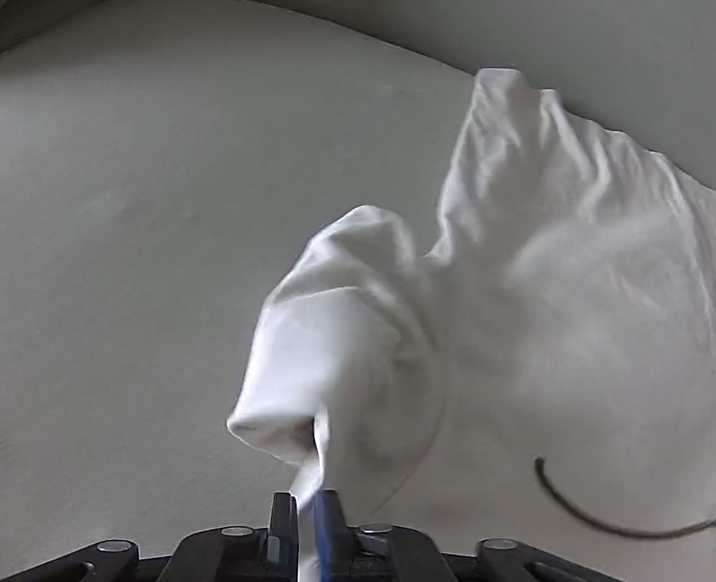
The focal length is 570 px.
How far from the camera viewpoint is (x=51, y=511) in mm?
178

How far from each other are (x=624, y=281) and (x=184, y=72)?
0.36 m

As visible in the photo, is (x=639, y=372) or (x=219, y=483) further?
(x=639, y=372)

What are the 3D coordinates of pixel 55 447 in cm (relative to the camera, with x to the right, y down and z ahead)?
(-11.6, 5.8, 19.3)

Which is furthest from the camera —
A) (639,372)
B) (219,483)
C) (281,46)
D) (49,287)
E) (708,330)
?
(281,46)

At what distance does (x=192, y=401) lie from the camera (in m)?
0.22

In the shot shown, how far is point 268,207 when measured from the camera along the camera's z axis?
12.52 inches

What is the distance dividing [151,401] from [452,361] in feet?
0.45

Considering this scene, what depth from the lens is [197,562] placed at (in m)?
0.08

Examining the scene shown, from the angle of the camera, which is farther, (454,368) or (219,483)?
(454,368)

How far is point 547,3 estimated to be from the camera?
0.53 metres

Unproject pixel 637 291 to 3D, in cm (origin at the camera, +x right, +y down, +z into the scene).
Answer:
(19.6, -0.4, 37.1)

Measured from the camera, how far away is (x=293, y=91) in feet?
1.40

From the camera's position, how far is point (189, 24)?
48.5 cm

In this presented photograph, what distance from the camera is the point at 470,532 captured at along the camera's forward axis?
0.20m

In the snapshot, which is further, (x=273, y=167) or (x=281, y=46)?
(x=281, y=46)

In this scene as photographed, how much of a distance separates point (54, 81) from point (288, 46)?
0.21 m

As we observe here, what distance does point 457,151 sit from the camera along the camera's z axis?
41.8cm

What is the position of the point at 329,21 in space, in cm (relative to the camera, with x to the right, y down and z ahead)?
(-2.6, -28.4, 55.4)

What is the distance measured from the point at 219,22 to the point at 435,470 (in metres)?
0.47

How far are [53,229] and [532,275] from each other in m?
0.28

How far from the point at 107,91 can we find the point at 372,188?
0.683 feet

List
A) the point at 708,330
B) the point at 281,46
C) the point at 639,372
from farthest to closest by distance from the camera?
the point at 281,46 > the point at 708,330 > the point at 639,372
